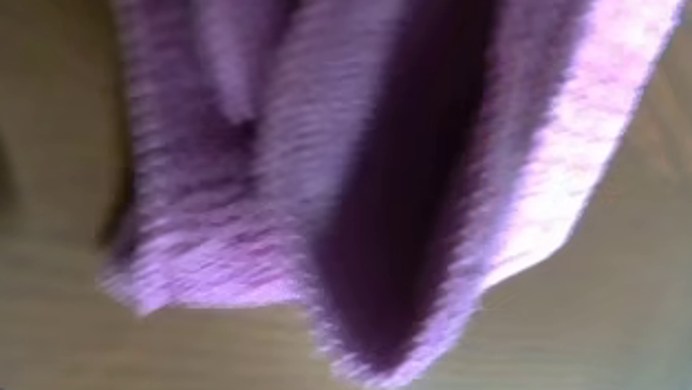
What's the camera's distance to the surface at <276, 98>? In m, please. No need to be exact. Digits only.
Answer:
0.10
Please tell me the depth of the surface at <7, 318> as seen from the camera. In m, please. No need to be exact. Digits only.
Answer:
0.13
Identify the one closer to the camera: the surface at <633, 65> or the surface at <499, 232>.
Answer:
surface at <499, 232>
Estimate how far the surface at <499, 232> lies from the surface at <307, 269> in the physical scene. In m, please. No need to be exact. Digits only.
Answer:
0.03
